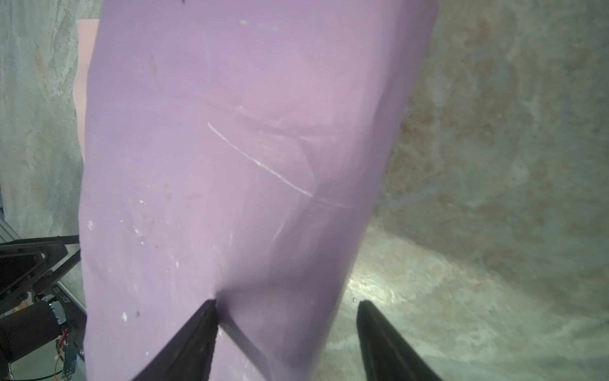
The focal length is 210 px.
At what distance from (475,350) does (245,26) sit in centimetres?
18.5

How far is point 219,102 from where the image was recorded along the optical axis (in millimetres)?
72

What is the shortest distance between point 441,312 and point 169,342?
0.459 ft

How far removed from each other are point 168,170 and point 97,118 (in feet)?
0.16

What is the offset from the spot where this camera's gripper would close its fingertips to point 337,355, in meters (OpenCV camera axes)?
(0.036, 0.063, 0.062)

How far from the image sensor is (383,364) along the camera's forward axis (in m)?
0.07

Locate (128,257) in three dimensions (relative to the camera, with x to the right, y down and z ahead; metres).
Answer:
(-0.078, 0.030, 0.104)

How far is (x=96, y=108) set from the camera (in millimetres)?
95

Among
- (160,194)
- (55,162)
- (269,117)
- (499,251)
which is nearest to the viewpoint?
(269,117)

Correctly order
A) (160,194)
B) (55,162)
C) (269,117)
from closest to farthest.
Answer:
(269,117) → (160,194) → (55,162)

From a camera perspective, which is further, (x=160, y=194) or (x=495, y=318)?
(x=495, y=318)

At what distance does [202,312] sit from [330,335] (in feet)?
0.37

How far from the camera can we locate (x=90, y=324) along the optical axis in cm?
13.1

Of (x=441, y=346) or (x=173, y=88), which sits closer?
(x=173, y=88)

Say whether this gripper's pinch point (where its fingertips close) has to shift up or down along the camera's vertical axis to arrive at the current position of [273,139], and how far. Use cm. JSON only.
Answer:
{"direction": "up", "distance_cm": 6.6}

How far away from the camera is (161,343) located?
10.3cm

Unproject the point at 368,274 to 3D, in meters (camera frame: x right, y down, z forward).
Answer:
(0.051, 0.051, 0.138)

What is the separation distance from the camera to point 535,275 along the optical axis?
0.10 m

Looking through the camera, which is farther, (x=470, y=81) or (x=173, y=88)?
(x=470, y=81)

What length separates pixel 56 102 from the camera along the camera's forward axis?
274 millimetres

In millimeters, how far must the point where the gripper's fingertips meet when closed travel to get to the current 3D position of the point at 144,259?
70

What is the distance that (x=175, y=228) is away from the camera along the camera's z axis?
0.289 feet

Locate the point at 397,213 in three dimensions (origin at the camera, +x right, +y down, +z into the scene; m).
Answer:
(0.064, 0.013, 0.126)

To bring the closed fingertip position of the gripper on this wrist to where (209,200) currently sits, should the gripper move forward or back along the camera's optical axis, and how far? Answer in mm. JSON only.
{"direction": "back", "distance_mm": 17}

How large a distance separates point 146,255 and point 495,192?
17.0 cm

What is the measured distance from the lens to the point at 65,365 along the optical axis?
35.0cm
